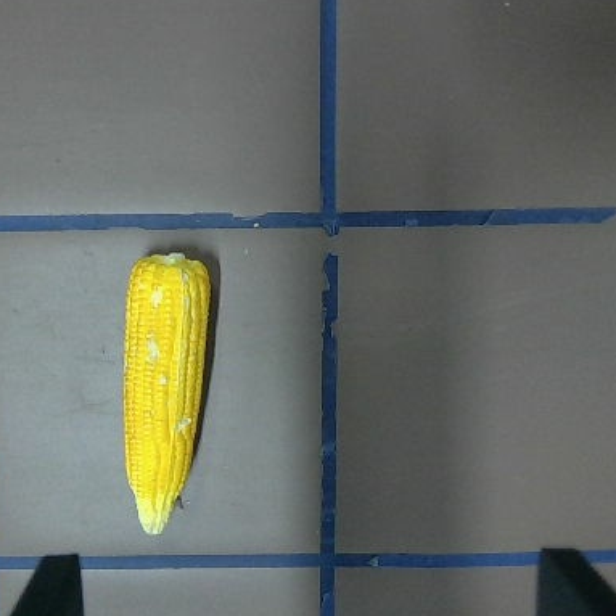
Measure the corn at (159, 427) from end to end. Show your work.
Real size ≈ 18.4 cm
Edge pixels: (153, 533), (170, 254)
Size in the image = √((170 − 153)² + (533 − 254)²) = 280 px
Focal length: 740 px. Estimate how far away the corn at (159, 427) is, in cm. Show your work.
Depth = focal length × real size / size in the image = 740 × 18.4 / 280 = 48.6 cm
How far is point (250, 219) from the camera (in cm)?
48.3
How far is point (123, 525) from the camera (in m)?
0.521
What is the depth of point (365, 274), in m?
0.488
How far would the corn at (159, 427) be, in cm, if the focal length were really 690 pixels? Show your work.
Depth = focal length × real size / size in the image = 690 × 18.4 / 280 = 45.3 cm
